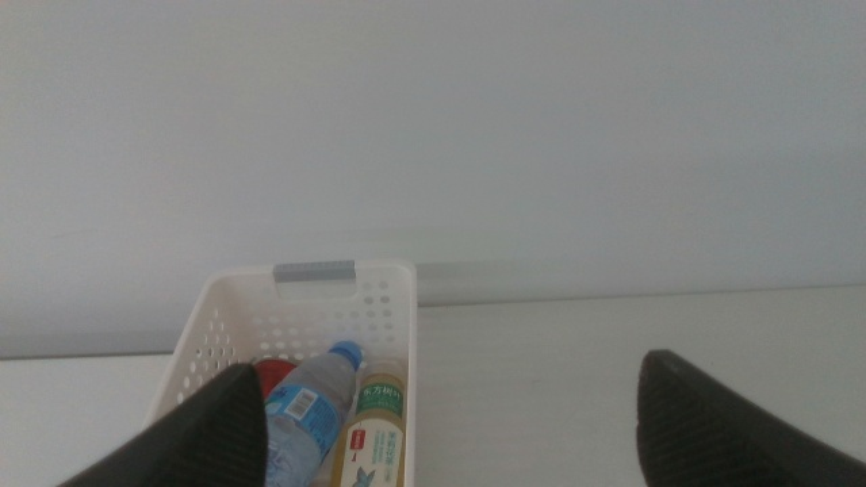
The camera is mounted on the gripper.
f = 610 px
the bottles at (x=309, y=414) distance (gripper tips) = 362 millimetres
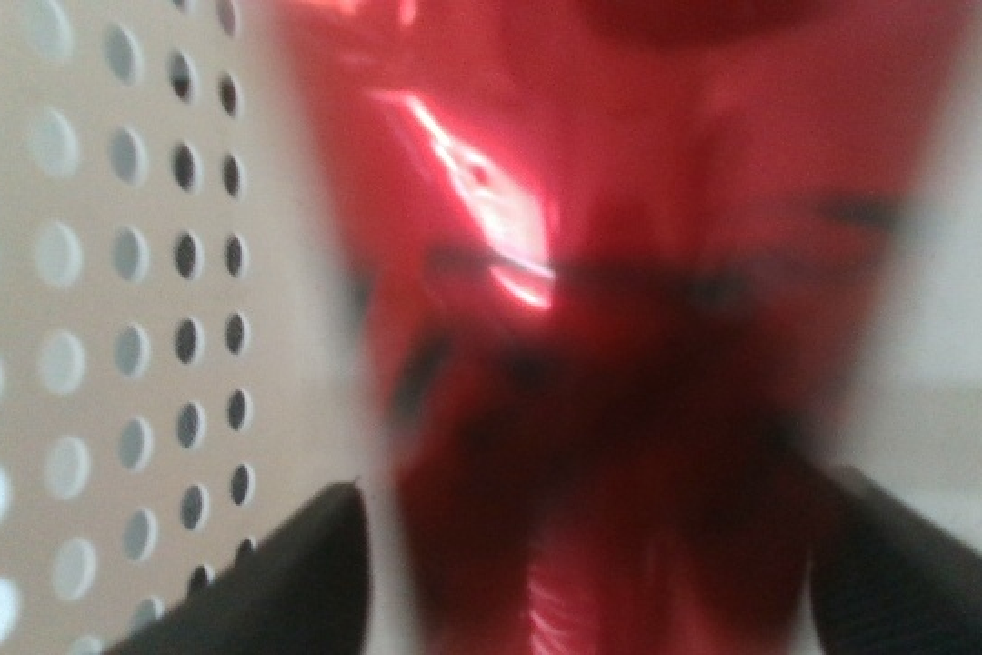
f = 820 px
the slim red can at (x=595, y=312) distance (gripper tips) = 45 millimetres
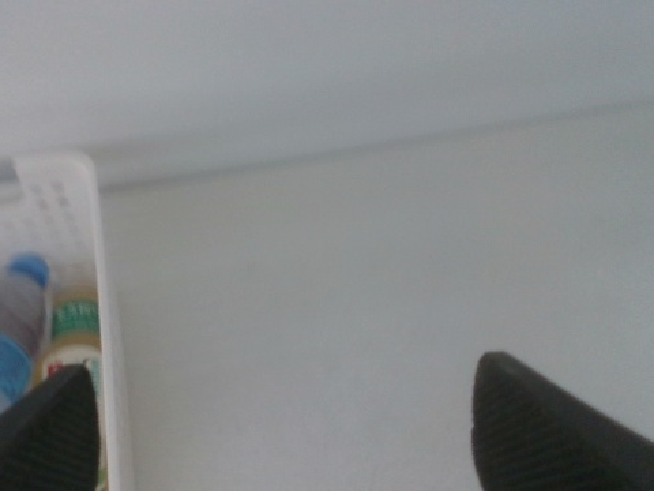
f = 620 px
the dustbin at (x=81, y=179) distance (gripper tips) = 370 millimetres
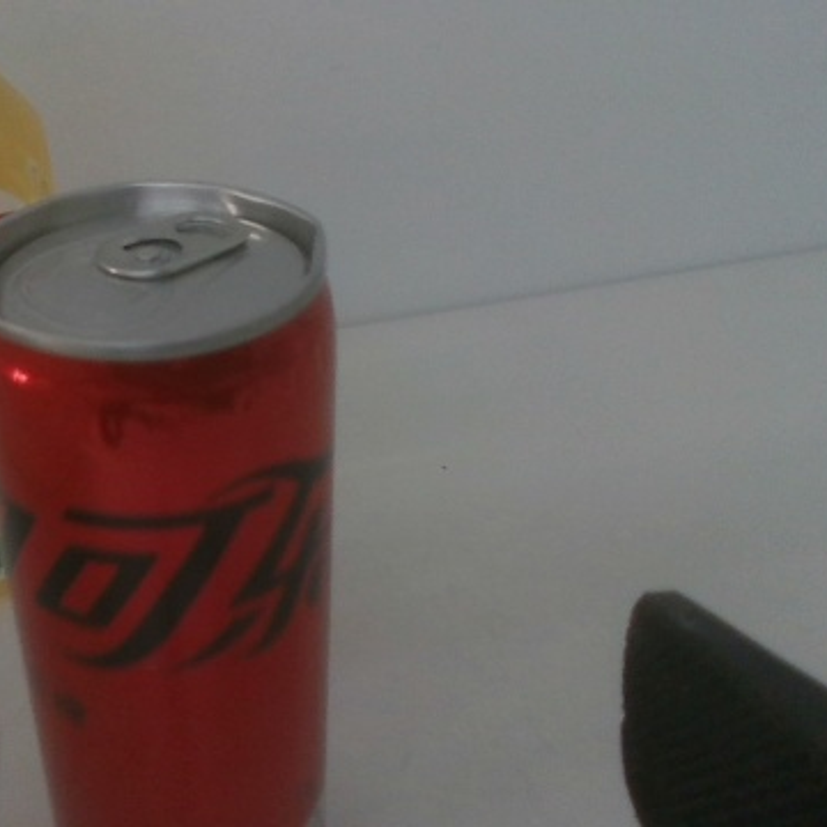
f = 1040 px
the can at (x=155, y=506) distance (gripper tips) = 41 millimetres
